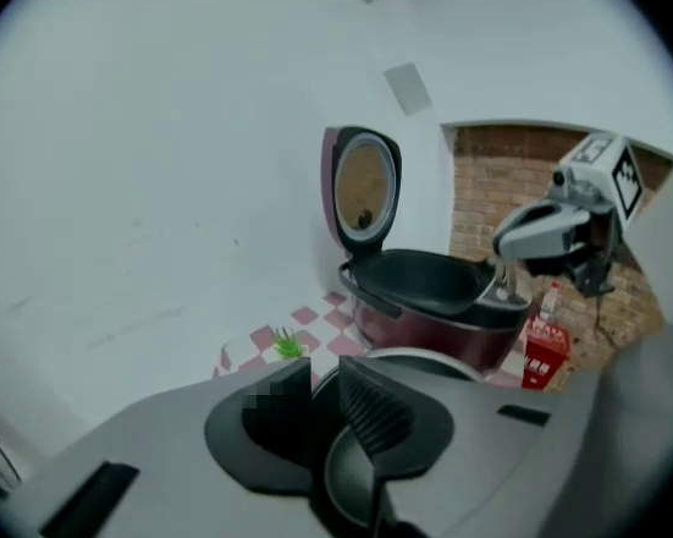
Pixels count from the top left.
Of the spot at pixel (244, 148) and the spot at pixel (457, 141), the one sitting further away is the spot at pixel (457, 141).
From where the picture was taken, the spot at pixel (392, 146) is about 386 millimetres away.
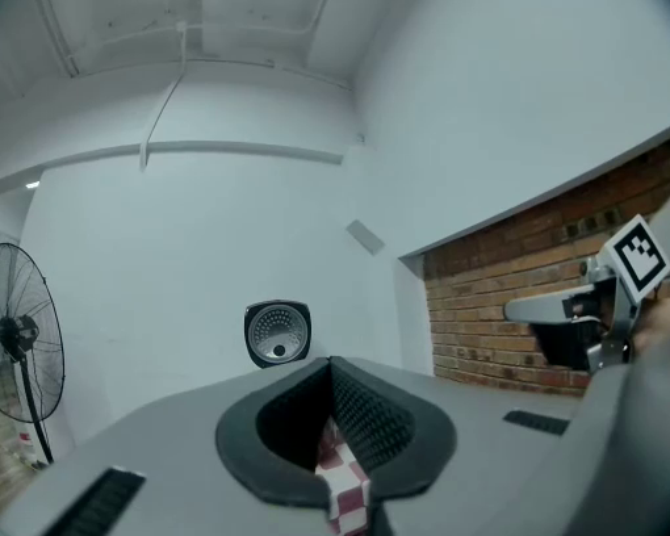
Of the raised lid at (279, 334) and the spot at pixel (310, 162), the one sitting further away is the spot at pixel (310, 162).
From where the picture was taken, the spot at pixel (436, 178) is about 762 millimetres away.
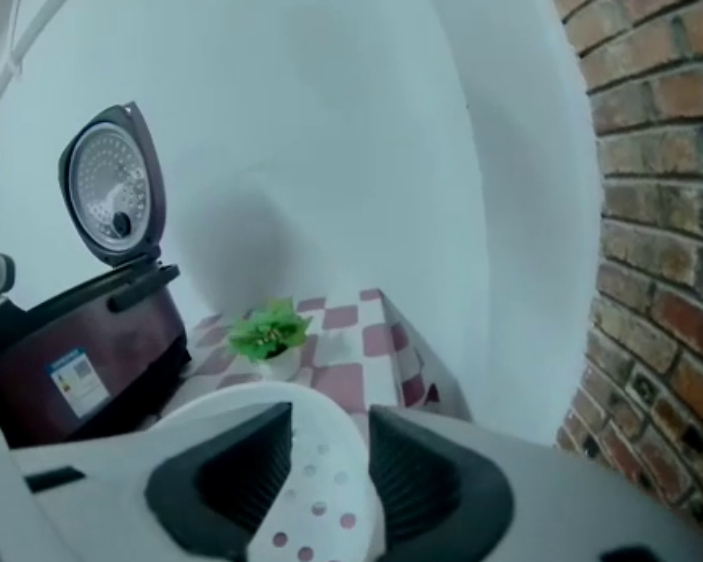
Of the spot at pixel (504, 248) and the spot at pixel (449, 269), the one sitting further away is the spot at pixel (449, 269).
From where the picture was taken, the spot at pixel (486, 371) is about 398 millimetres away.
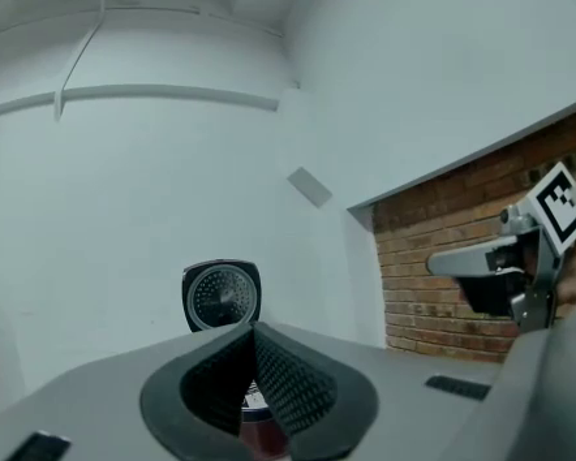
Of the cooker lid at (222, 293) and the spot at pixel (259, 111), the one sitting further away is the spot at pixel (259, 111).
From where the picture was taken, the spot at pixel (400, 73) is about 625 millimetres away.
